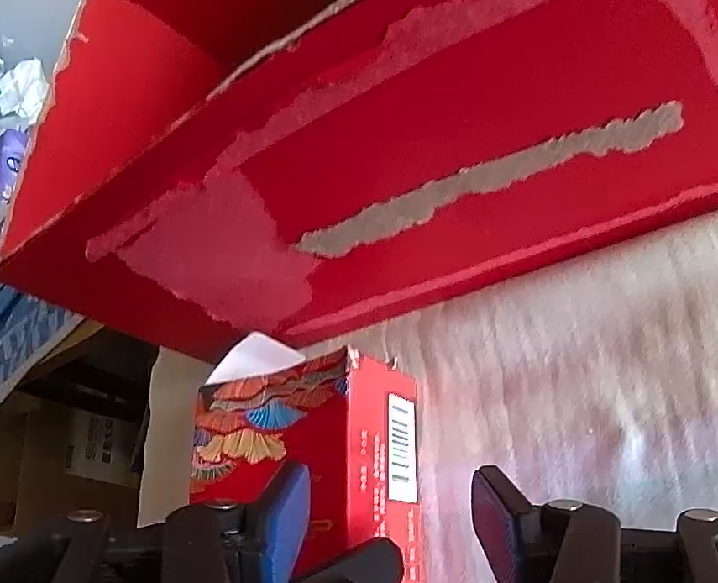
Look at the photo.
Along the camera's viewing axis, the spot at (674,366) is 0.17 metres out.
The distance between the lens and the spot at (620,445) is 0.18 metres.
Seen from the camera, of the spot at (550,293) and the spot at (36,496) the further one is the spot at (36,496).
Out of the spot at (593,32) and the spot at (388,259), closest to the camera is the spot at (593,32).
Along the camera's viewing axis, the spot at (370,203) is 0.18 metres out.
